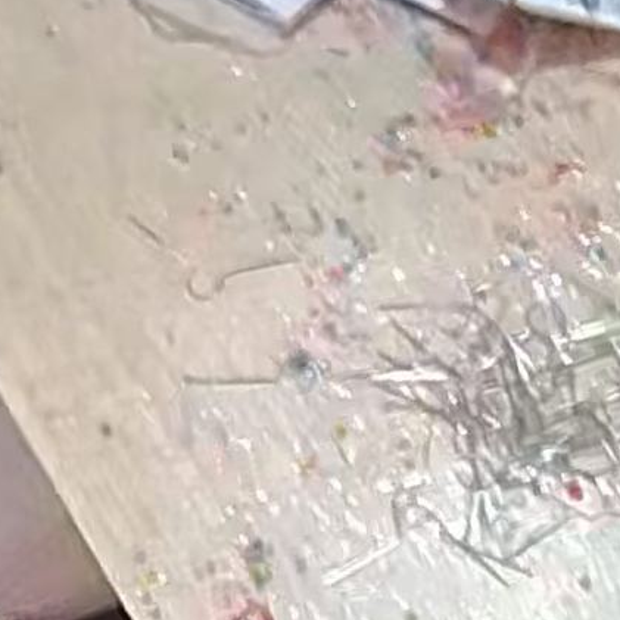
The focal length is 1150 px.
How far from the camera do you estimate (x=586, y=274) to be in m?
0.293

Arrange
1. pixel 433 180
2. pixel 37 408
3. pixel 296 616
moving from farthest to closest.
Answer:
1. pixel 433 180
2. pixel 37 408
3. pixel 296 616

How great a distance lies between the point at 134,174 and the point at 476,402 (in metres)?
0.113

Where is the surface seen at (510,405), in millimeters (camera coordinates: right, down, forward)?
(48, 23, 276)

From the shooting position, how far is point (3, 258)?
0.305 metres

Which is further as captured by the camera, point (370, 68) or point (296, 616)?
point (370, 68)

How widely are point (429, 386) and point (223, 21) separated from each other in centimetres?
13.2

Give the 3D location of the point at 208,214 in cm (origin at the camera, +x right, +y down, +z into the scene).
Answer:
(-2.7, -2.6, 30.7)

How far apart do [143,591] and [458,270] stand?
110 mm

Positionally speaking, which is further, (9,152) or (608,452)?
(9,152)

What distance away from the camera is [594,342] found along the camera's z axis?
0.283 m

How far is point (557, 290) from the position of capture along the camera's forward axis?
11.45 inches

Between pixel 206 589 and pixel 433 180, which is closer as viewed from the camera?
pixel 206 589

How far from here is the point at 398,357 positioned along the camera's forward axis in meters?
0.285

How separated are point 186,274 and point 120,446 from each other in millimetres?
49

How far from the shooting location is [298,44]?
0.334 metres

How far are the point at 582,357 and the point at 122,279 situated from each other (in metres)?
0.118

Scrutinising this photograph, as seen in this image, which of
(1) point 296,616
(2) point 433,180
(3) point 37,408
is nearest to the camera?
(1) point 296,616

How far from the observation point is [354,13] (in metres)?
0.338

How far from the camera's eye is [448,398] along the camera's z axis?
0.913 ft

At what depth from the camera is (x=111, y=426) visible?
0.917 feet

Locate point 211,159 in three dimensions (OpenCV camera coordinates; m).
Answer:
(-0.027, -0.041, 0.316)

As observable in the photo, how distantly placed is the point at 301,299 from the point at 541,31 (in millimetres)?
111
